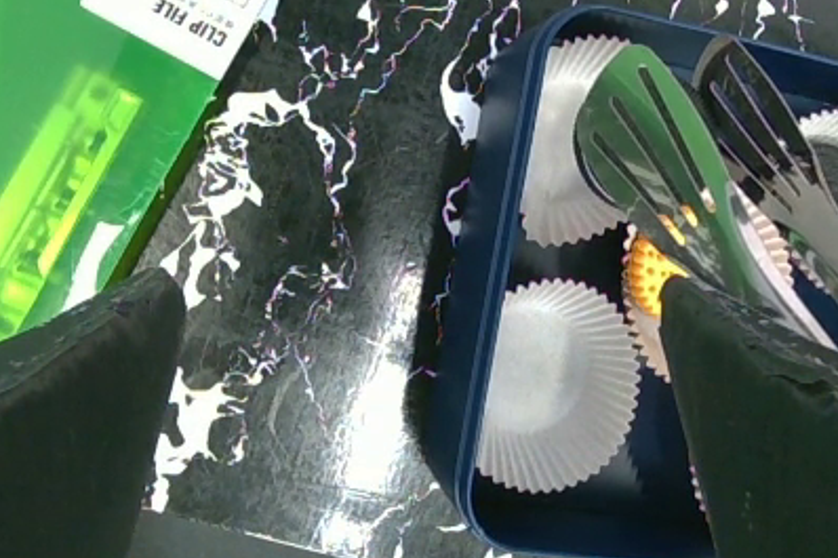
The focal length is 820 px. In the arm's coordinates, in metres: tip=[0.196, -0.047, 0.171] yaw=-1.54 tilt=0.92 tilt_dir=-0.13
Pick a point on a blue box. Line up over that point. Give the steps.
Blue box: at (605, 519)
Spot straight below the gripper: (339, 255)
Offset right in the picture ≈ 0.106 m
Offset up in the picture ≈ -0.102 m
Picture right, in the arm's axes = (cos(yaw), sin(yaw)) = (cos(-1.54), sin(-1.54)) = (0.031, -1.000)
Picture up, in the arm's axes = (-sin(yaw), cos(yaw)) = (1.000, 0.031)
Move = offset right · picture right + offset up · picture up = 0.106 · (0.031, -1.000) + (-0.102) · (1.000, 0.031) = (-0.099, -0.109) m
Target = tip + move = (0.196, -0.047) + (-0.099, -0.109) = (0.097, -0.156) m
Distance to move = √((-0.099)² + (-0.109)²) = 0.147 m
Lined up already (within 0.02 m)? 0.147 ≥ 0.02, so no
